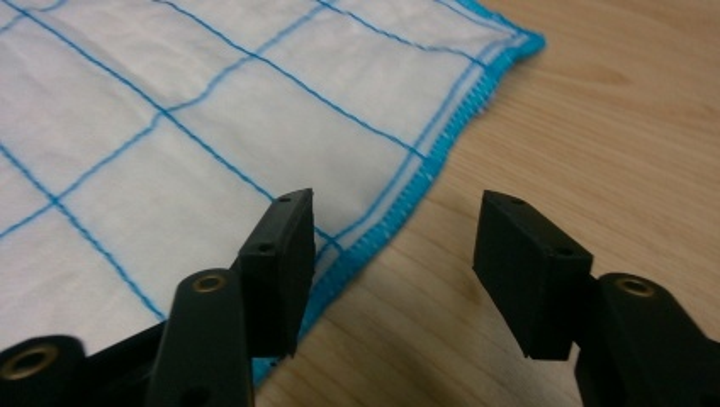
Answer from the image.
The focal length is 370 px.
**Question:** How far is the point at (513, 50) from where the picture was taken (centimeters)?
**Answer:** 15.0 cm

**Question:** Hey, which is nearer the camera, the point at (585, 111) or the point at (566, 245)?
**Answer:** The point at (566, 245)

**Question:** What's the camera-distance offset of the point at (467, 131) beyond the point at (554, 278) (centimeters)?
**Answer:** 7.3 cm

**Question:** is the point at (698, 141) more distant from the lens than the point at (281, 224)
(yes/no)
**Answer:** Yes

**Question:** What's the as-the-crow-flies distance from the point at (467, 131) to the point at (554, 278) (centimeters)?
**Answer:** 8.4 cm

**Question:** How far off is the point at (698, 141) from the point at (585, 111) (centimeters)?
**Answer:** 4.2 cm

